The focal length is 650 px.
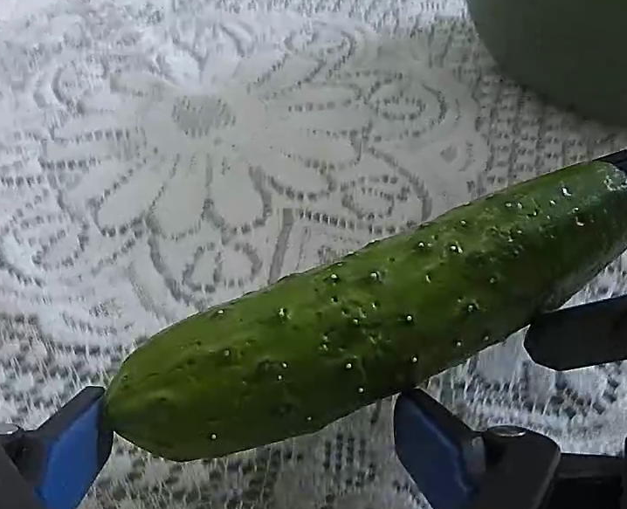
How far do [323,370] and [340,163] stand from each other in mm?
146

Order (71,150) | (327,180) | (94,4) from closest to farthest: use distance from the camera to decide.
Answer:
(327,180), (71,150), (94,4)

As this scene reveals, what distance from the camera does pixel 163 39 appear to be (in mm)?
365

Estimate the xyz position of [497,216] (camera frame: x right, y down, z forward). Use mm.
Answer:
(46, -9, 158)

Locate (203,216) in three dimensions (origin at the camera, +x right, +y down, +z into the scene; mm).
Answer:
(-43, -15, 251)

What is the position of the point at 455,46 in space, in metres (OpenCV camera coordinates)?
(0.081, -0.115, 0.346)

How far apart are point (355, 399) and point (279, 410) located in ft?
0.058

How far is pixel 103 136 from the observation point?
293 millimetres

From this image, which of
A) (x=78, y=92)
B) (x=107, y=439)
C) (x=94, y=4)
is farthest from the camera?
(x=94, y=4)

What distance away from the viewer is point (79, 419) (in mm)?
124

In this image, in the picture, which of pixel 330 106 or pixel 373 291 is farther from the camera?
pixel 330 106

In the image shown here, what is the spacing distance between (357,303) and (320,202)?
11.5 cm

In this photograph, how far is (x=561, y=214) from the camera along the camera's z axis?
0.161 meters

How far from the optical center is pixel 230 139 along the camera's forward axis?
0.938 ft

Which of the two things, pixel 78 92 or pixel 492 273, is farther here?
pixel 78 92

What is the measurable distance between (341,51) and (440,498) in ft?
0.903

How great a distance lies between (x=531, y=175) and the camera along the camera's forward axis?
0.266 metres

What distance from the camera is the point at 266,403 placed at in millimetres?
138

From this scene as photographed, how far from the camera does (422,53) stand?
34.0 centimetres

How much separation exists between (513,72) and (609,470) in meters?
0.242

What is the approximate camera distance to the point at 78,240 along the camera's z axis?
0.243 meters

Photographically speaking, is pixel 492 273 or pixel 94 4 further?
pixel 94 4

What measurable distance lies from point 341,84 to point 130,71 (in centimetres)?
11.6
